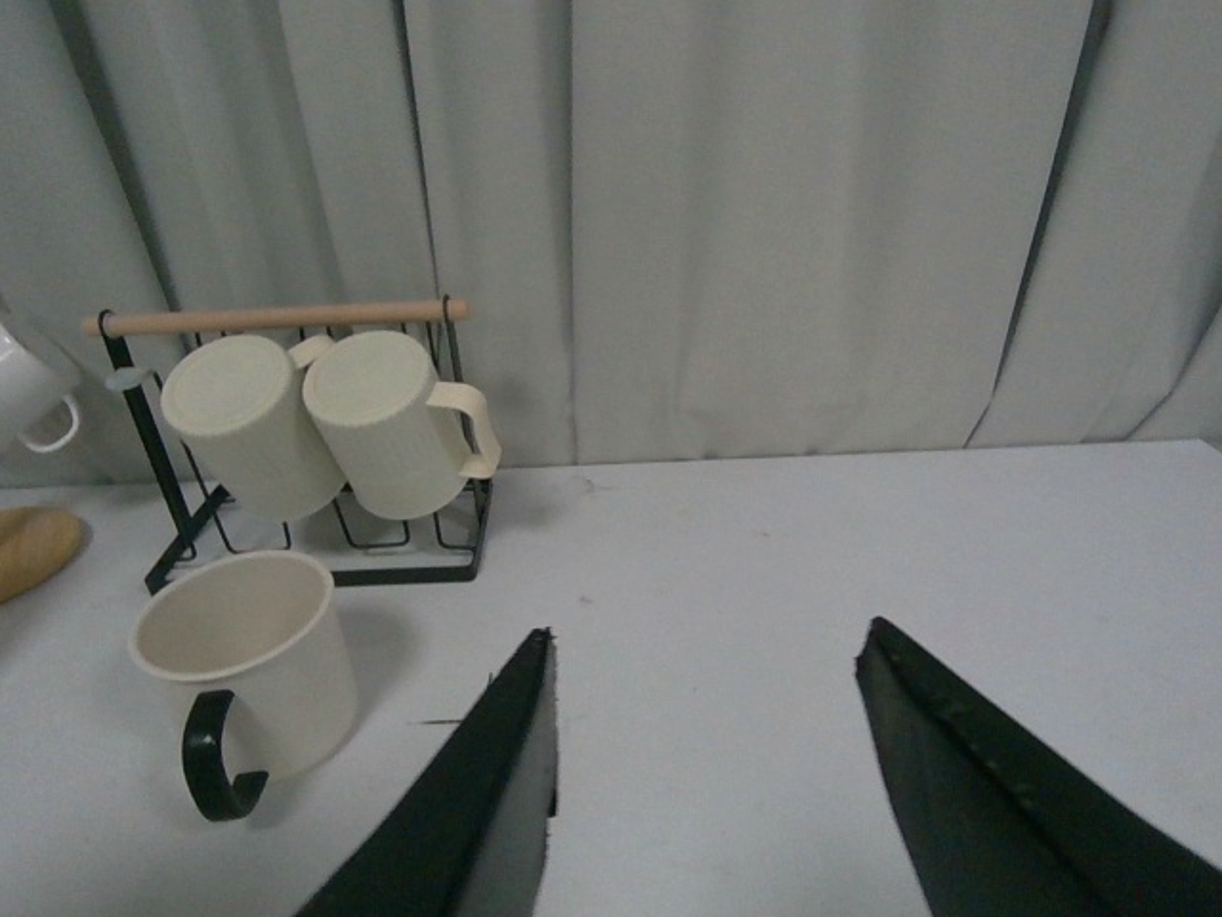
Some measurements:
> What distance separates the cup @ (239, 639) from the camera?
Close to 41.7 centimeters.
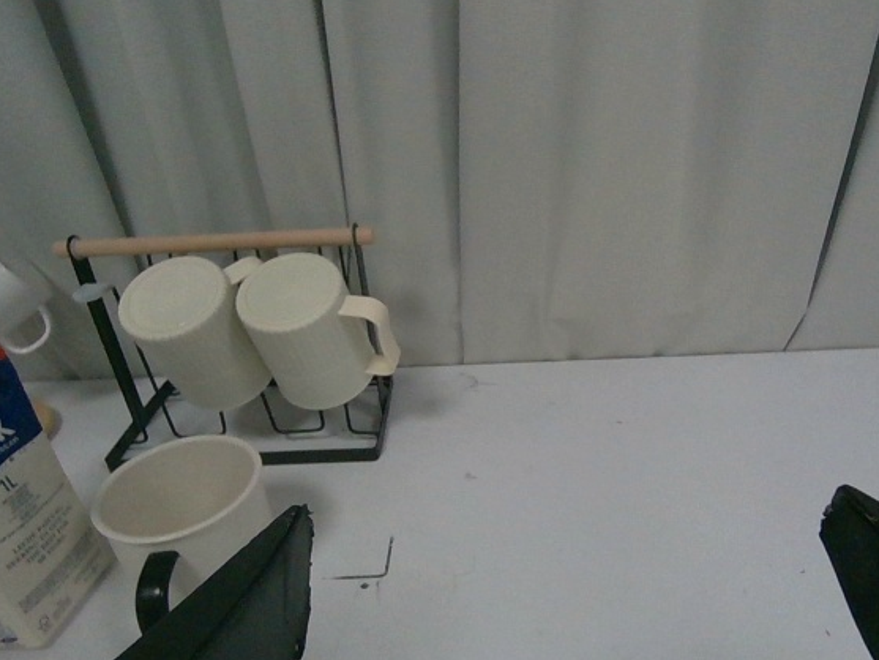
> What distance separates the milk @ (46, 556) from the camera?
Close to 35.4 centimeters.
